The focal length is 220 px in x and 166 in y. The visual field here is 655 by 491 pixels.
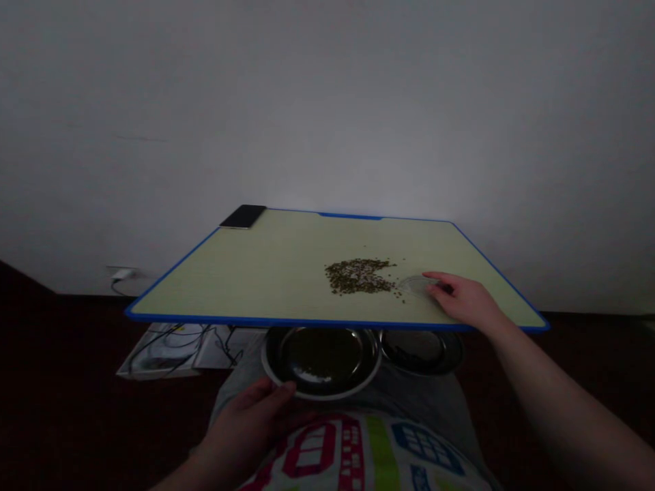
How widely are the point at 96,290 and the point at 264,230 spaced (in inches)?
32.66

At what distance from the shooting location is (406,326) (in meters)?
0.317

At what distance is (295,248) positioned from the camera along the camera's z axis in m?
0.481

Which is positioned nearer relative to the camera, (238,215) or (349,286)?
(349,286)

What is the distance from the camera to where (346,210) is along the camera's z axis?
646mm

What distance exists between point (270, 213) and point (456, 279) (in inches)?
19.47

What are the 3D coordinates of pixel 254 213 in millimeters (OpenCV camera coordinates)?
(-194, -116, 615)

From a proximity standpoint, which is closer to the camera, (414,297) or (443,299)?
(443,299)

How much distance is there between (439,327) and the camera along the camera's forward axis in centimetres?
31.5

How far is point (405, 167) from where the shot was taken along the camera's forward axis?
0.612 meters

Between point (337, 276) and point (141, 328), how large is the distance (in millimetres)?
1088

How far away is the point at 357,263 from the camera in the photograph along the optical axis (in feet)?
1.426

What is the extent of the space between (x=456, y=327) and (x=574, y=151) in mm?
742

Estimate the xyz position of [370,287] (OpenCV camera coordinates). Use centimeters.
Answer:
(7.8, 9.9, 37.8)

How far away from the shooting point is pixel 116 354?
98.9 centimetres

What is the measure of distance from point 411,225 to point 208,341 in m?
0.907

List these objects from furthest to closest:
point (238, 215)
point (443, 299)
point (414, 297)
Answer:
point (238, 215) → point (414, 297) → point (443, 299)

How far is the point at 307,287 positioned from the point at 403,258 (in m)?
0.227

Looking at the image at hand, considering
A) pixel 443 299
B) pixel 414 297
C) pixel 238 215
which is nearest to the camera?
pixel 443 299

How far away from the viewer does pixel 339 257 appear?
1.499ft

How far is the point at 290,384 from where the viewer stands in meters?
0.268

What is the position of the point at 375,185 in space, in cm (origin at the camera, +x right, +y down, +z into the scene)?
(14.5, -23.9, 63.8)
